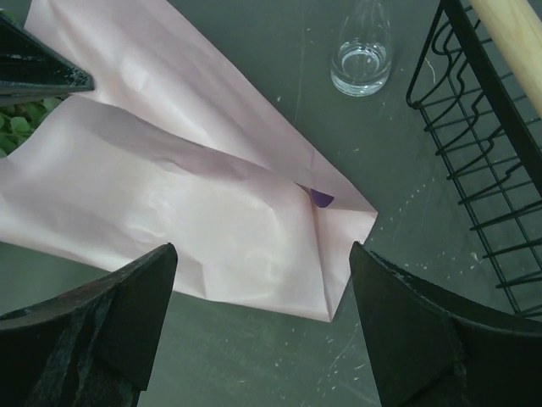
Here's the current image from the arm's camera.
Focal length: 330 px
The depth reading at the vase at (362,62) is 37 cm.
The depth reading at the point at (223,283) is 33 cm.
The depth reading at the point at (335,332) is 32 cm.
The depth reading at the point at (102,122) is 38 cm.
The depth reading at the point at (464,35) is 21 cm.
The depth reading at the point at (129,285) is 10 cm.
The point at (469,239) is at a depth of 33 cm.
